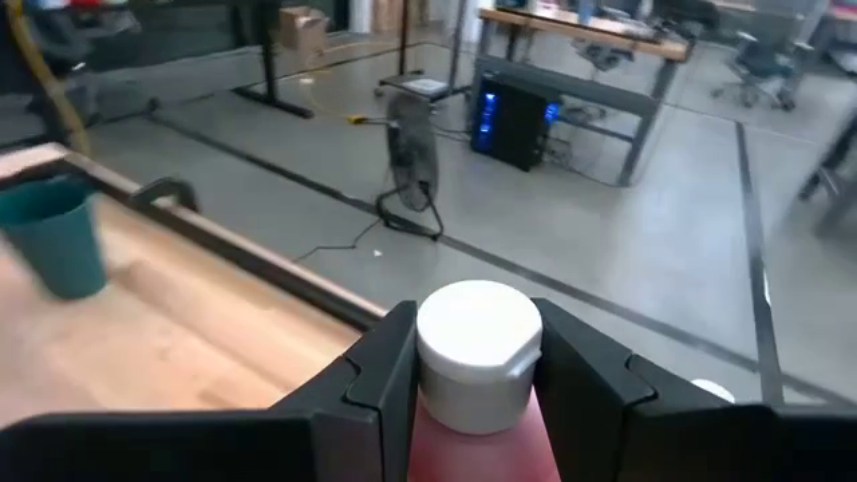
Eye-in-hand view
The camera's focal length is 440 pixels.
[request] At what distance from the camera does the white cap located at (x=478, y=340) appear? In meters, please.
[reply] 0.087 m
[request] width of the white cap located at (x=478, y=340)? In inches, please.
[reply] 0.9 in
